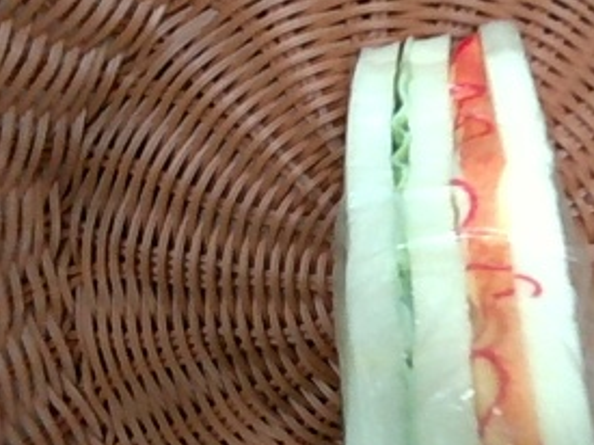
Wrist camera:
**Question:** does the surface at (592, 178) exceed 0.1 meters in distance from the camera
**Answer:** Yes

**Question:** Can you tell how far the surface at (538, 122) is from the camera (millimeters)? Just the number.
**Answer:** 203

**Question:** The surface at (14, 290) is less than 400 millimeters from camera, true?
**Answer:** Yes

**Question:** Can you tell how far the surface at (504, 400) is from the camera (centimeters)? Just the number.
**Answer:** 16.2

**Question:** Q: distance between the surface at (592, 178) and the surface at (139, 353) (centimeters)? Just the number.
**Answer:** 15.0

